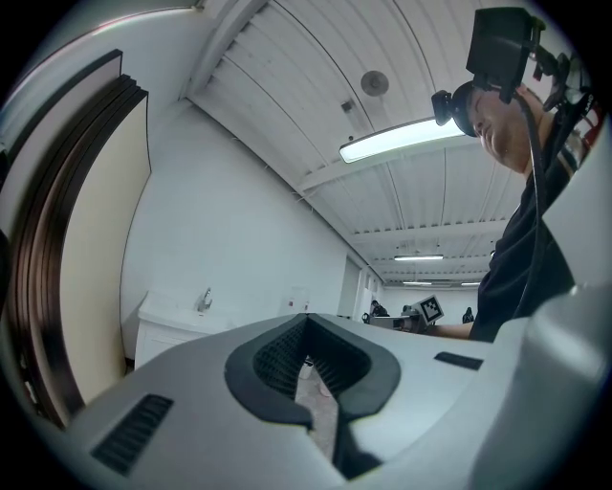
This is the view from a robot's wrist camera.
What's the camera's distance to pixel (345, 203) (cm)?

257.6 cm

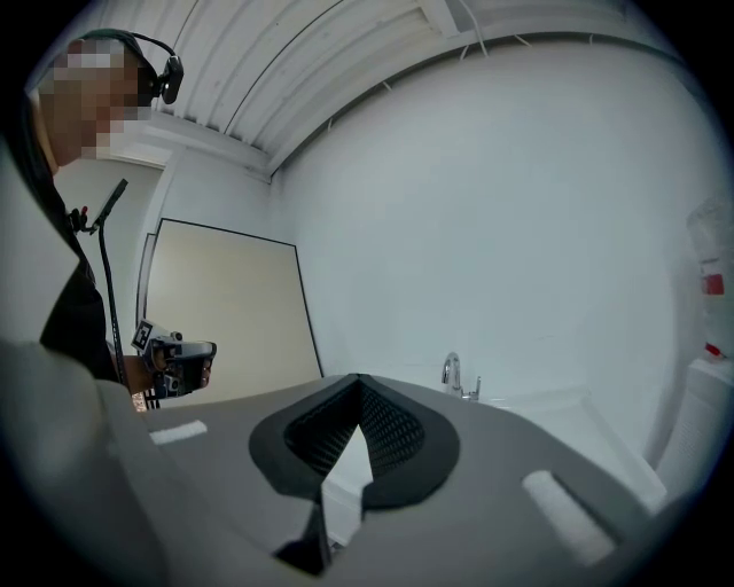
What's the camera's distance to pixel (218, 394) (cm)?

56.4 cm

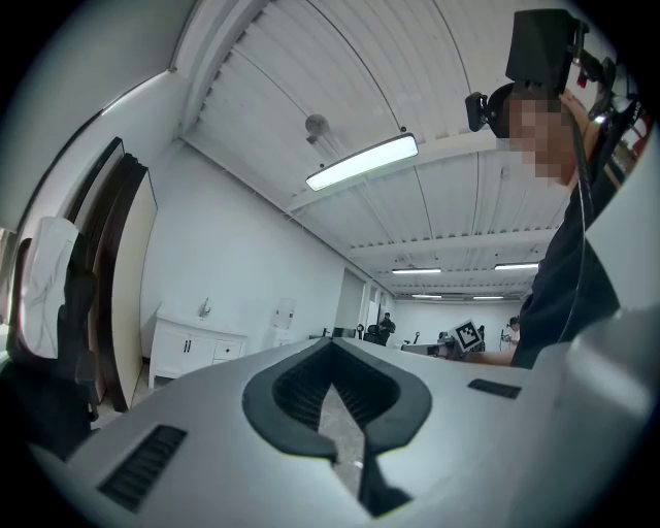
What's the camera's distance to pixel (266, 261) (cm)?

245.5 cm

